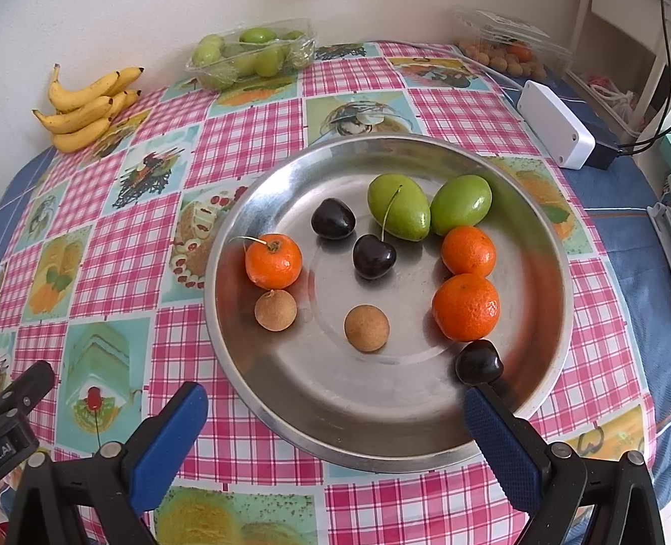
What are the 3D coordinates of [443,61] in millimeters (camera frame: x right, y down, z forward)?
(164, -327, 373)

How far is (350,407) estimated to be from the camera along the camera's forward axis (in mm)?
168

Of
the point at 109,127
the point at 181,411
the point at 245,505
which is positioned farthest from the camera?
the point at 109,127

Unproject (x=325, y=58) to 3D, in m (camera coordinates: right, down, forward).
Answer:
(-0.014, -0.333, 0.395)

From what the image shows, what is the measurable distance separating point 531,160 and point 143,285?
38.4cm

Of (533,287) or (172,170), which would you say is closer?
(533,287)

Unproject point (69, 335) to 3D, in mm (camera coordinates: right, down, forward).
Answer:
(-256, 55, 210)

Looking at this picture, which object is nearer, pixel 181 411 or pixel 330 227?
pixel 181 411

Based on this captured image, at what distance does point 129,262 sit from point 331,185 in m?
0.196

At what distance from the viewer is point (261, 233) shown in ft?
0.725

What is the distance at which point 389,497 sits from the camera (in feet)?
0.451

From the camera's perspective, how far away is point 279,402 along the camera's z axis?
0.506 ft

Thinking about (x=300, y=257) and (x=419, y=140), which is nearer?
(x=300, y=257)

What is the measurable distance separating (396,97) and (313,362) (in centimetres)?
30.2

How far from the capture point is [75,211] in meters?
0.296

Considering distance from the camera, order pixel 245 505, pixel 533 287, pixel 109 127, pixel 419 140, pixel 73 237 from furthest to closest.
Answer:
pixel 109 127
pixel 73 237
pixel 419 140
pixel 533 287
pixel 245 505

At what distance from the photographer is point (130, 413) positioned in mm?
173

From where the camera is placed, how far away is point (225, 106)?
0.341m

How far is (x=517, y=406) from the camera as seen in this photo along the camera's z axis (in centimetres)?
13.0

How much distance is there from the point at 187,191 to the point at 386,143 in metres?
0.190

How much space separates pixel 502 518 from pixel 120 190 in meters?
0.468

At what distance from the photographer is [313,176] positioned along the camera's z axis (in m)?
0.238

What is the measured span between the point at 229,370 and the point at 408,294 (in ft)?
0.399
